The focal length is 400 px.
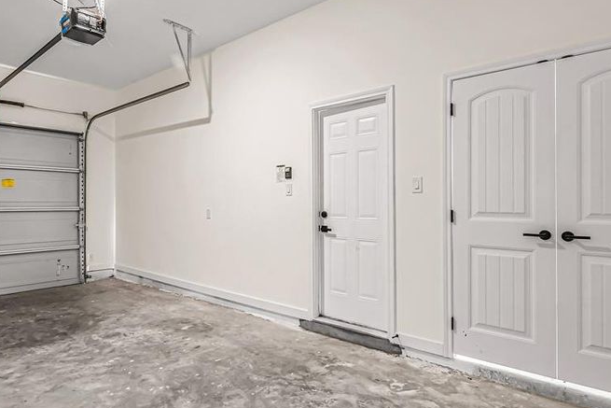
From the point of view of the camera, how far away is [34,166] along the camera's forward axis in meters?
5.39

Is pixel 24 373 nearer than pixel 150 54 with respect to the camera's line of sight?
Yes

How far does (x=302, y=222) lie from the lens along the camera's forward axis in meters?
3.95

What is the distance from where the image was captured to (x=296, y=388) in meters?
2.63

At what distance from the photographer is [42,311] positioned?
430cm

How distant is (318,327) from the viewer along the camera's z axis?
3.79 m

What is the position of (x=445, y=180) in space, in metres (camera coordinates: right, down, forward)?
(1.03, -0.17, 3.10)

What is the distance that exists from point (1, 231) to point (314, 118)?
179 inches

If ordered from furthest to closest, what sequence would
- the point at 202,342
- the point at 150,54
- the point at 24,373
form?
the point at 150,54
the point at 202,342
the point at 24,373

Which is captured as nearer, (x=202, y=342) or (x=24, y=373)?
(x=24, y=373)

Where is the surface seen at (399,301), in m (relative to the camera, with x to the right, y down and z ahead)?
(0.75, 0.79, 3.31)

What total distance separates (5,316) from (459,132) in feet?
16.0

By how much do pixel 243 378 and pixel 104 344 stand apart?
56.9 inches

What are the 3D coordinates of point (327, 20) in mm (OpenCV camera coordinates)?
(192, -1702, 3755)

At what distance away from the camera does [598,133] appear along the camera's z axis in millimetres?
2586

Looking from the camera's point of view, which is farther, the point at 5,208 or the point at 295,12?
the point at 5,208

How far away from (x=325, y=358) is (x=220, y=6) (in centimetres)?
333

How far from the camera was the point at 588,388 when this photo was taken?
2.59 meters

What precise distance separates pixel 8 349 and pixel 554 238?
13.8 feet

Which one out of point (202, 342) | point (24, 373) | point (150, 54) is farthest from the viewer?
point (150, 54)

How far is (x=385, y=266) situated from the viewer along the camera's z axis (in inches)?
134

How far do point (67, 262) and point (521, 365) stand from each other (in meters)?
5.88

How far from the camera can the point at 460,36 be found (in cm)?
305
